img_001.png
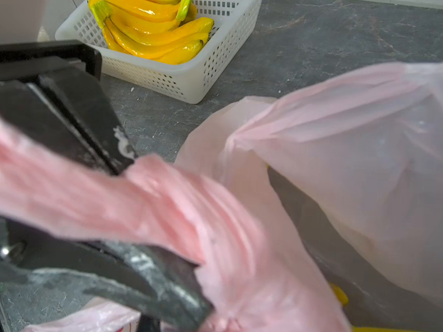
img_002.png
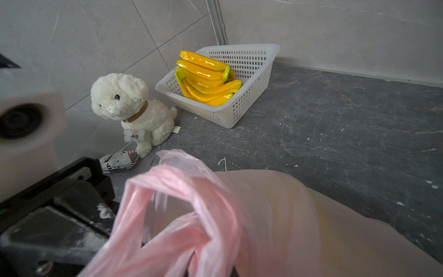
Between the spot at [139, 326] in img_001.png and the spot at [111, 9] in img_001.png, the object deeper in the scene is the spot at [111, 9] in img_001.png.
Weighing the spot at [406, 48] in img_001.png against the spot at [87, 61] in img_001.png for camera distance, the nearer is the spot at [87, 61] in img_001.png.
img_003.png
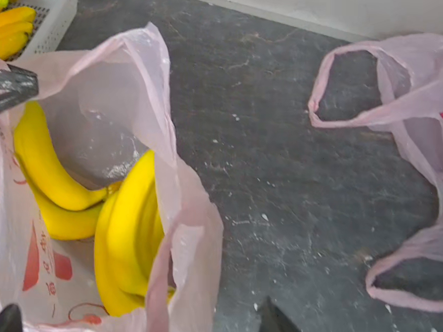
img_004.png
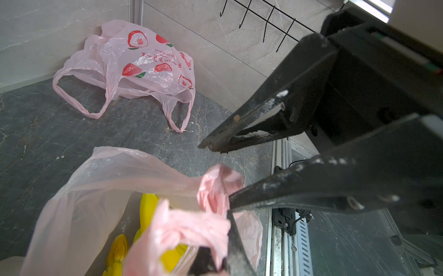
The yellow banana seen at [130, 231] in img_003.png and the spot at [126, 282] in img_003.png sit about 49 mm from each other.
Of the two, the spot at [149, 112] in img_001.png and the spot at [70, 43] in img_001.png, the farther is the spot at [149, 112] in img_001.png.
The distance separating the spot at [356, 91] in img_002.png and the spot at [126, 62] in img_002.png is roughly 671 mm.
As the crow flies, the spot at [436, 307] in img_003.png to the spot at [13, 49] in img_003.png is 633 mm.
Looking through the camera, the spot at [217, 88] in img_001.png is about 423 mm away.
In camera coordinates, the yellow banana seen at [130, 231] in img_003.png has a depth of 376 mm.
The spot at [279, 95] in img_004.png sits 76 mm from the camera.
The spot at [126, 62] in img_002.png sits 534 mm from the camera.
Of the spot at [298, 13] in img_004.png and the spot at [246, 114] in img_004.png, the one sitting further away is the spot at [298, 13] in img_004.png.
